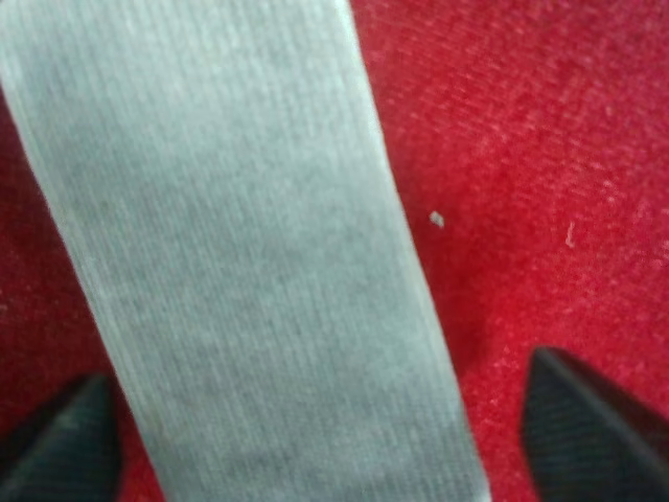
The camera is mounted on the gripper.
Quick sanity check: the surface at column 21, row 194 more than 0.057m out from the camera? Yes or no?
yes
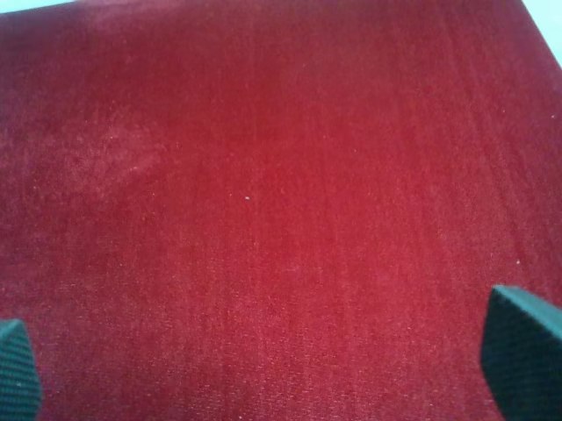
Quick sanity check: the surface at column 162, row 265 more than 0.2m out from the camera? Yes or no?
yes
